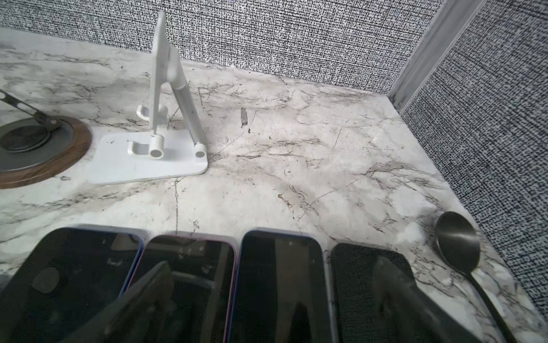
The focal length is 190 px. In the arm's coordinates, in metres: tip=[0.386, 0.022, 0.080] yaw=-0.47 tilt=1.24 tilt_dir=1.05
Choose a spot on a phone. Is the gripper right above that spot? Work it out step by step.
Phone: at (280, 311)
Going straight down, the gripper lands at: (252, 302)
Gap right in the picture ≈ 0.021 m
Gap up in the picture ≈ -0.005 m
Picture right, in the arm's axes = (cos(yaw), sin(yaw)) = (cos(-0.47), sin(-0.47)) = (0.892, -0.453)
Picture up, in the arm's axes = (-sin(yaw), cos(yaw)) = (0.453, 0.892)
Move = gap right * picture right + gap up * picture up = 0.021 * (0.892, -0.453) + (-0.005) * (0.453, 0.892) = (0.016, -0.014) m
Target = tip + move = (0.386, 0.022) + (0.016, -0.014) = (0.402, 0.008) m
Distance to move = sqrt(0.016^2 + (-0.014)^2) = 0.021 m
Lined up (within 0.02 m)? 0.021 >= 0.02, so no
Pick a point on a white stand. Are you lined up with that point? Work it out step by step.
White stand: at (117, 161)
Going straight down, the gripper lands at: (252, 302)
Gap right in the picture ≈ -0.143 m
Gap up in the picture ≈ 0.110 m
Picture right, in the arm's axes = (cos(yaw), sin(yaw)) = (cos(-0.47), sin(-0.47)) = (0.892, -0.453)
Picture up, in the arm's axes = (-sin(yaw), cos(yaw)) = (0.453, 0.892)
Move = gap right * picture right + gap up * picture up = -0.143 * (0.892, -0.453) + 0.110 * (0.453, 0.892) = (-0.078, 0.163) m
Target = tip + move = (0.386, 0.022) + (-0.078, 0.163) = (0.308, 0.185) m
Distance to move = sqrt((-0.078)^2 + 0.163^2) = 0.181 m
Lined up (within 0.02 m)? 0.181 >= 0.02, so no
